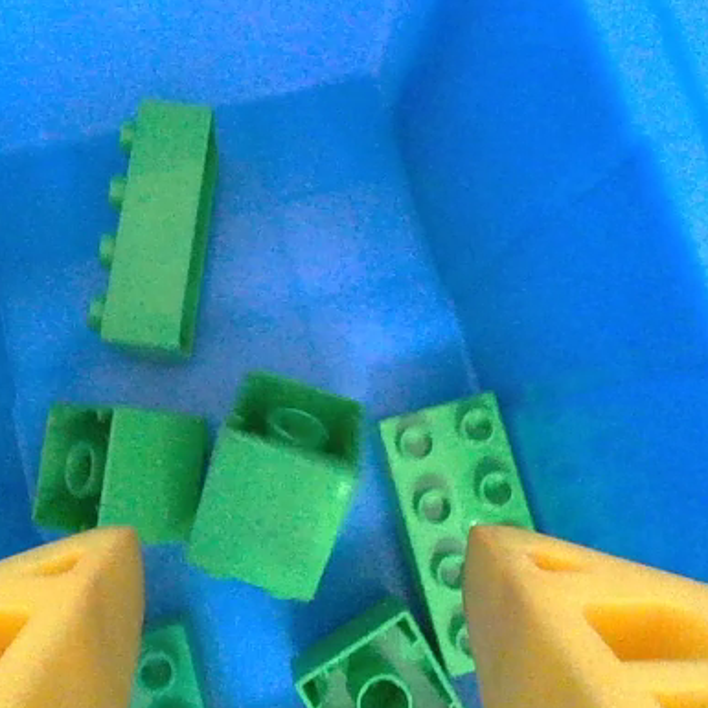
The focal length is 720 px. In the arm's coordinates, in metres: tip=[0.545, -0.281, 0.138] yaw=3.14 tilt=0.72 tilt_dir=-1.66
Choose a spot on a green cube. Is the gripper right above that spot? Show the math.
Green cube: pixel (274, 484)
Where the gripper would land: (277, 534)
Gap right in the image ≈ -0.001 m
Gap up in the image ≈ 0.011 m
Image right, in the arm's axes = (cos(yaw), sin(yaw)) = (cos(3.14), sin(3.14)) = (-1.000, 0.002)
Image up, in the arm's axes = (-sin(yaw), cos(yaw)) = (-0.002, -1.000)
Move = gap right · image right + gap up · image up = -0.001 · (-1.000, 0.002) + 0.011 · (-0.002, -1.000) = (0.001, -0.011) m
Target = tip + move = (0.545, -0.281) + (0.001, -0.011) = (0.546, -0.292) m
Distance to move = √(0.001² + (-0.011)²) = 0.011 m
Lined up (within 0.02 m)? 0.011 < 0.02, so yes
